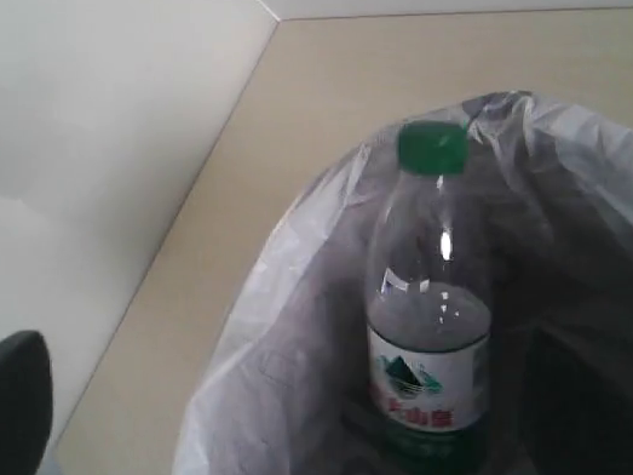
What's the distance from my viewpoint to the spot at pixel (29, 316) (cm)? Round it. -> Maybe 71 centimetres.
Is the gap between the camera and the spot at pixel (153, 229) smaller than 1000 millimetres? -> yes
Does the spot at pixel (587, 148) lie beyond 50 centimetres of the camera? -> no
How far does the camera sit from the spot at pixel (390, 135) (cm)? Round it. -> It's roughly 29 centimetres from the lens.
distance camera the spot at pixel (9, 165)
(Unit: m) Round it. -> The depth is 0.63 metres.
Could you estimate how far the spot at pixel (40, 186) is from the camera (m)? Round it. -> Somewhere near 0.67 metres.
